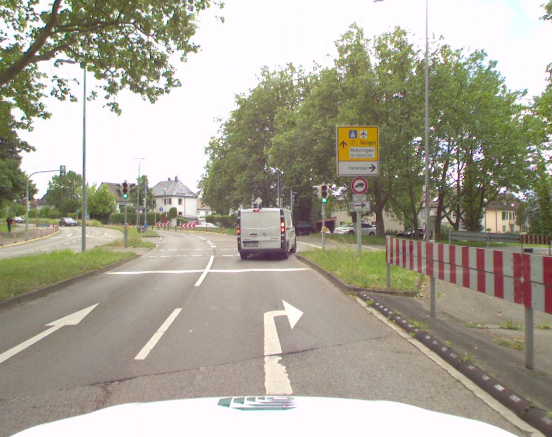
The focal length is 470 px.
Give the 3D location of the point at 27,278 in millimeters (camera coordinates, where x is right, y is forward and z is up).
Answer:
(-6039, 11136, -1422)

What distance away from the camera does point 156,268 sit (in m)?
15.5

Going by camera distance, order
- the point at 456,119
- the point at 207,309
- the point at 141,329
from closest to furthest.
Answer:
the point at 141,329 < the point at 207,309 < the point at 456,119

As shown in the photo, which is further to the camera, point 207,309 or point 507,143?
point 507,143

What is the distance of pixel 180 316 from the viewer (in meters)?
7.57

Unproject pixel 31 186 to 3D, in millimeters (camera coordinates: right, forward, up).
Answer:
(-24333, 45536, 3086)

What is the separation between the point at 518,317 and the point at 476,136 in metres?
38.0

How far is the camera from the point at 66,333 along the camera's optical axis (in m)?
6.52

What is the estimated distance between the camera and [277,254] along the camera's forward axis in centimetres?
1789

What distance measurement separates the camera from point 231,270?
47.5ft

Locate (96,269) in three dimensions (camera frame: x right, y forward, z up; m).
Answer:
(-5.53, 14.23, -1.52)

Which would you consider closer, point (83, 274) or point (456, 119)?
point (83, 274)

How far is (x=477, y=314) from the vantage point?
7813 millimetres

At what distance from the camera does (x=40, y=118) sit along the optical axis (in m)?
14.2

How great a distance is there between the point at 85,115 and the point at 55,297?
12.0 meters

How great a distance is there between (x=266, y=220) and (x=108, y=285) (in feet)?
23.4

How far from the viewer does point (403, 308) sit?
25.1ft

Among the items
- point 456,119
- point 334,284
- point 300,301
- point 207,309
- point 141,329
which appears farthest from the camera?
point 456,119

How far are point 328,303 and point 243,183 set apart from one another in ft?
139

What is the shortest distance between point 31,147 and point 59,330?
22.0 ft

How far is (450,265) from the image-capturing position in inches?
261

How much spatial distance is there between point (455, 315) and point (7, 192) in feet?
153

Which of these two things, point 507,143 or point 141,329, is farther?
point 507,143
